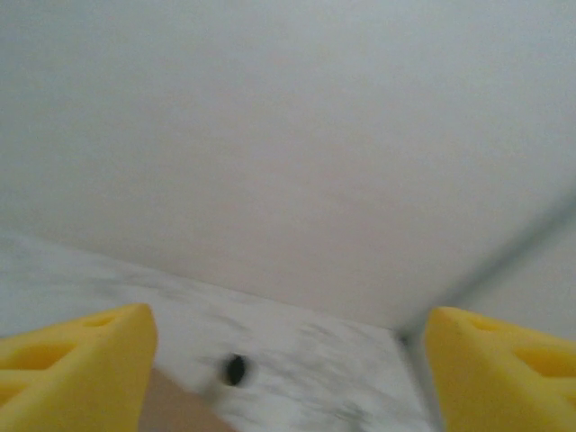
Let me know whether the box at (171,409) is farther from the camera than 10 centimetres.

Yes

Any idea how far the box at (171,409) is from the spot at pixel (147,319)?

I'd say 31.4 centimetres.

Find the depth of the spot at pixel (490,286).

The camera is 82.4 centimetres from the spot at pixel (490,286).

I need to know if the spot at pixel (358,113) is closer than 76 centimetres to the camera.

Yes

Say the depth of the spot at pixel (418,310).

92.0 centimetres from the camera.

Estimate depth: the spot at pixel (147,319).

Maybe 9.0 centimetres.

